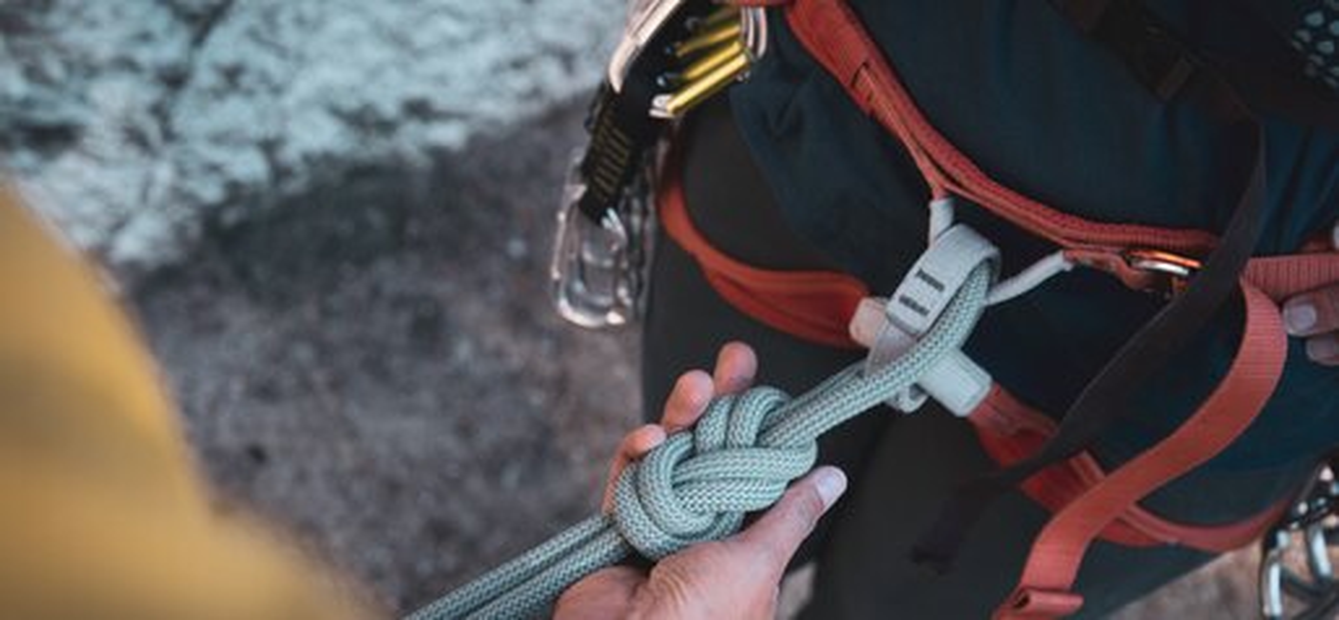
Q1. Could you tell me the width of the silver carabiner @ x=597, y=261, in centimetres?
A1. 5.4 cm

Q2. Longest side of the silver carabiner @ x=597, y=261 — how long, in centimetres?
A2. 9.6 cm

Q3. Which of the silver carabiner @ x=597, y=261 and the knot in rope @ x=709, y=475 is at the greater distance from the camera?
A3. the silver carabiner

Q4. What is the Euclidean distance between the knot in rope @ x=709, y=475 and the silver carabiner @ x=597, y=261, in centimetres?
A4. 41.5 cm

